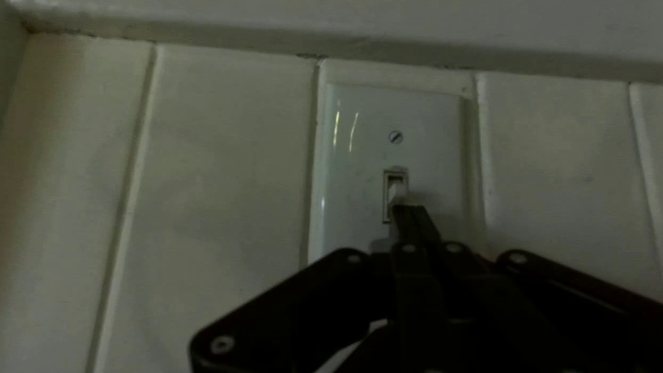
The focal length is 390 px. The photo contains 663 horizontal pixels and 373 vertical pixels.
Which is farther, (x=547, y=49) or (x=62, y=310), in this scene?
(x=547, y=49)

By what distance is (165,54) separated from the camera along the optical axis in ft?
0.646

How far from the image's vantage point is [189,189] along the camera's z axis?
0.180 meters

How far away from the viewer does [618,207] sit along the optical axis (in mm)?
190

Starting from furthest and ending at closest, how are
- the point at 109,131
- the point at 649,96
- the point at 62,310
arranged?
the point at 649,96 → the point at 109,131 → the point at 62,310

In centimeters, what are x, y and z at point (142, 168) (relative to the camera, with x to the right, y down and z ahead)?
(-8.7, -0.8, 18.2)

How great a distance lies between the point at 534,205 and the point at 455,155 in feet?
0.149

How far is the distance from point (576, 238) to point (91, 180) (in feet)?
0.747

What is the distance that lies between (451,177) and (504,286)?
0.094 metres

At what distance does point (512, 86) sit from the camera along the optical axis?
20.4 cm

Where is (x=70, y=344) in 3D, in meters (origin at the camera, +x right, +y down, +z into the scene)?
(-0.107, 0.065, 0.161)

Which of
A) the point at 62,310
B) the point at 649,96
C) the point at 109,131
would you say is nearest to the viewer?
the point at 62,310

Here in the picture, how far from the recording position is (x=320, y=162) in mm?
187

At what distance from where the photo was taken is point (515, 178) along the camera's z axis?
0.191 m

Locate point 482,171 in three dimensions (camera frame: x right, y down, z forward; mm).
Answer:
(74, -7, 192)

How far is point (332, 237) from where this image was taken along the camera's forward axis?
0.579 ft

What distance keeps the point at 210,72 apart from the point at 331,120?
65 millimetres

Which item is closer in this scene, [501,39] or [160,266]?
[160,266]

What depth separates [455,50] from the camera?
19.5 cm

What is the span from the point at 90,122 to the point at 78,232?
5.2 cm

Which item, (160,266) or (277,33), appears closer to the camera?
(160,266)

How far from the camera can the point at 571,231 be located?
0.186 meters
